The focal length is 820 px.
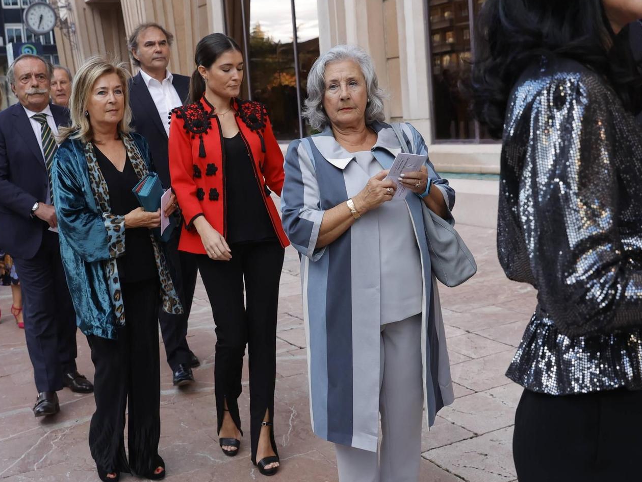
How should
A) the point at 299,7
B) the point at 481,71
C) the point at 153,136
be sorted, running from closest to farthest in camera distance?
the point at 481,71
the point at 153,136
the point at 299,7

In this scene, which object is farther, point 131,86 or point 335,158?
point 131,86

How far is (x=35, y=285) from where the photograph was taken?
16.4 ft

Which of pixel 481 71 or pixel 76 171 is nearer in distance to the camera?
pixel 481 71

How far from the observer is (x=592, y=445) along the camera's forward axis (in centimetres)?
154

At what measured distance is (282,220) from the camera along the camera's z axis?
3156mm

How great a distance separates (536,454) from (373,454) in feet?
5.08

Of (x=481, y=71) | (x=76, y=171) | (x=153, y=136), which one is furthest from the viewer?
(x=153, y=136)

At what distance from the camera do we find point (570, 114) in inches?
55.2

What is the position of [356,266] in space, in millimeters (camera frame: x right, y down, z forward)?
(129, 93, 3045)

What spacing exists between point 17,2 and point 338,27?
196 ft

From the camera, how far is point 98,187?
150 inches

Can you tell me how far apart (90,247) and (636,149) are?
2768 mm

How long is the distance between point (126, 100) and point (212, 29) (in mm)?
12495

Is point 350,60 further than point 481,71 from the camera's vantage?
Yes

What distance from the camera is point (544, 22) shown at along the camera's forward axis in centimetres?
148

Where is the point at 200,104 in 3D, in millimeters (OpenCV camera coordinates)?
(-596, -675, 4060)

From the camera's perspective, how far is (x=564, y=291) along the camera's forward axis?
1413 mm

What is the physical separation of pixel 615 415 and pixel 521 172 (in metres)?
0.48

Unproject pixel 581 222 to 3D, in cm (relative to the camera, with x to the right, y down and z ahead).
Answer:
(44, -3, 138)

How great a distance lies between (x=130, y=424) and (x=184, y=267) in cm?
134

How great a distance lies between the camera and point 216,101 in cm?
410

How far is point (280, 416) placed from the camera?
15.1 ft
